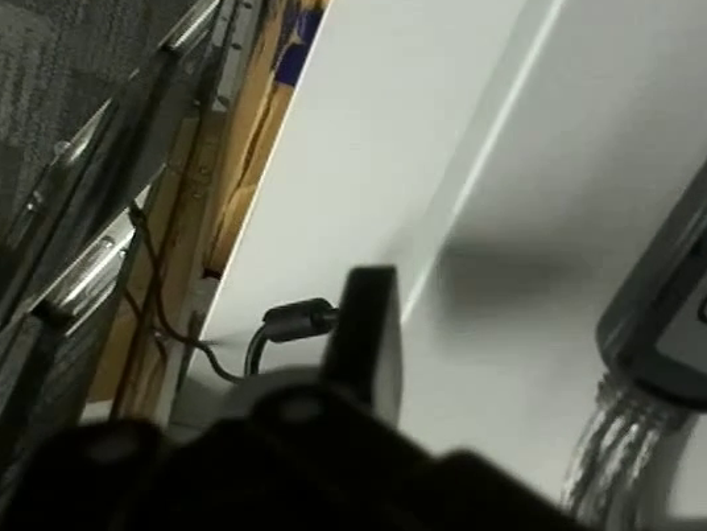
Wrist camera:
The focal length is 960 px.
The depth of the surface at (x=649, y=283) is 0.154 m.
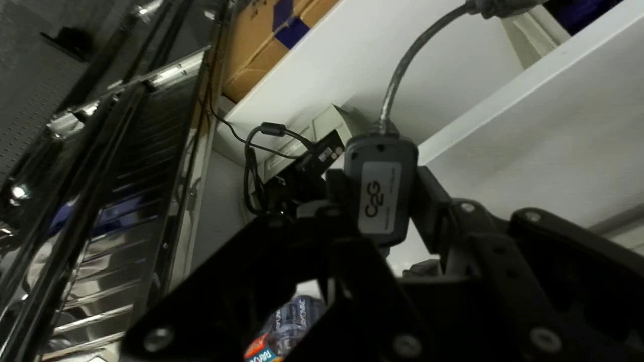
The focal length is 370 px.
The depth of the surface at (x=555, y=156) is 0.237 m.
